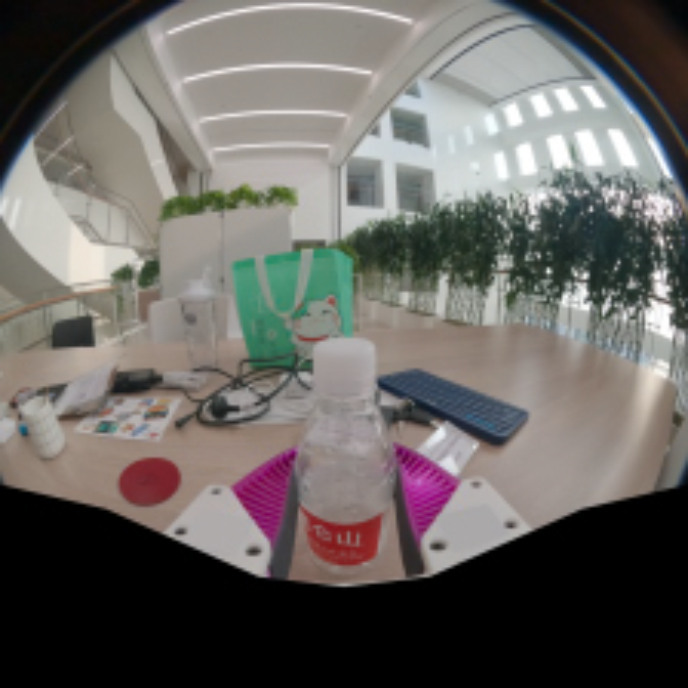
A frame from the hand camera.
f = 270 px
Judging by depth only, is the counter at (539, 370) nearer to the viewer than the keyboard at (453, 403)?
no

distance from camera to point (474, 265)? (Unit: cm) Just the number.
244.1

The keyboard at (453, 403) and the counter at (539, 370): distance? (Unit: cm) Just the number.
35.4

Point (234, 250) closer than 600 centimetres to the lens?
yes

